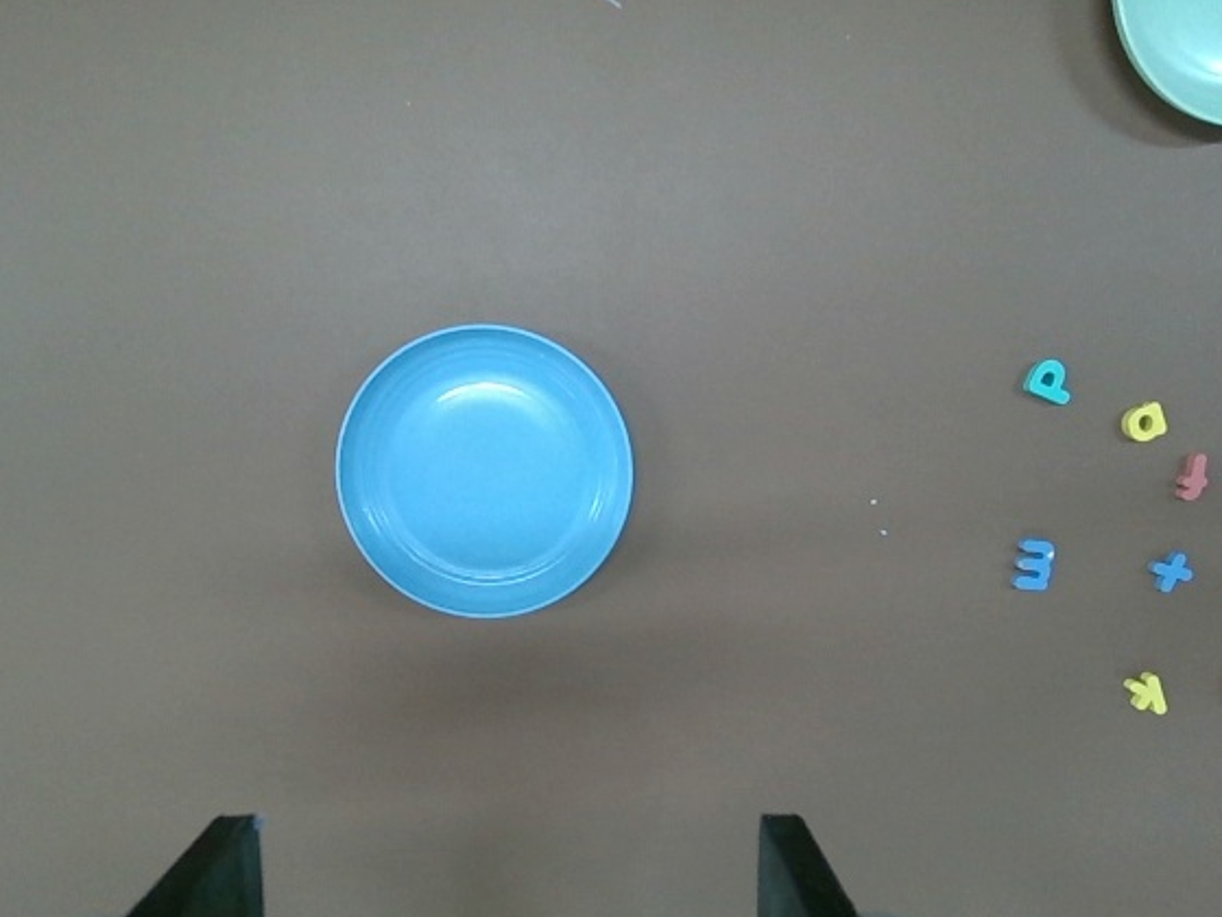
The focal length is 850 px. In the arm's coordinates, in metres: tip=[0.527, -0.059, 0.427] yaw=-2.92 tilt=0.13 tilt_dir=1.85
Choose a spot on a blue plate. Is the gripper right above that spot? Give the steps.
Blue plate: at (483, 455)
Spot straight below the gripper: (544, 468)
Gap right in the picture ≈ -0.042 m
Gap up in the picture ≈ 0.010 m
Picture right, in the arm's axes = (cos(yaw), sin(yaw)) = (cos(-2.92), sin(-2.92)) = (-0.976, -0.220)
Picture up, in the arm's axes = (-sin(yaw), cos(yaw)) = (0.220, -0.976)
Move = gap right × picture right + gap up × picture up = -0.042 × (-0.976, -0.220) + 0.010 × (0.220, -0.976) = (0.043, -0.001) m
New position = tip + move = (0.527, -0.059) + (0.043, -0.001) = (0.570, -0.060) m
Distance to move = √(0.043² + (-0.001)²) = 0.043 m
Lined up (within 0.02 m)? 0.043 ≥ 0.02, so no
